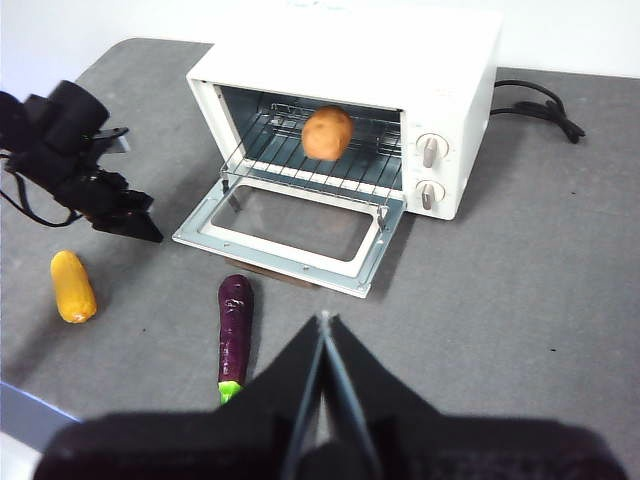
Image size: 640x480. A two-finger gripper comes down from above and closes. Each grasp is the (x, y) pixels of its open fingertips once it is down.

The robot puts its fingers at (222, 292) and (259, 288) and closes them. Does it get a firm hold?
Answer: No

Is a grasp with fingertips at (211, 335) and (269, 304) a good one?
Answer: Yes

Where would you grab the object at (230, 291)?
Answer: [[217, 336], [260, 329]]

